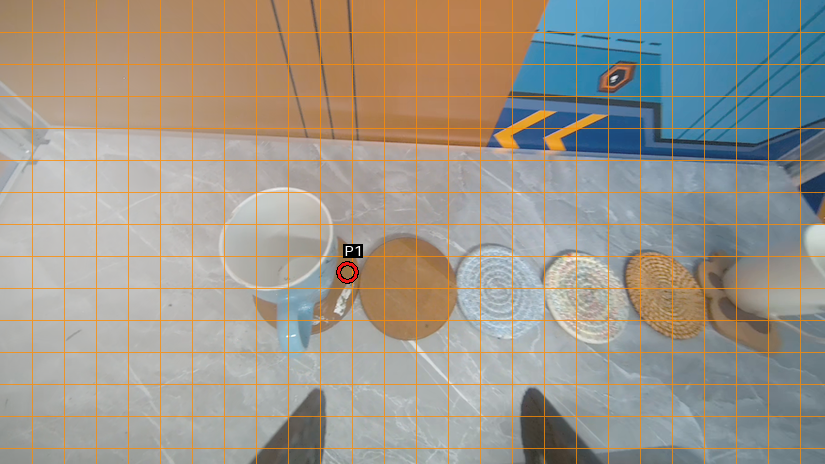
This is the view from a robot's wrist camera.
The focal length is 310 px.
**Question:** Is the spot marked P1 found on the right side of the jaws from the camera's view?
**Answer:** no

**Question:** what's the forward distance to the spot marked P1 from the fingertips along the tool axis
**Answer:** about 22 cm

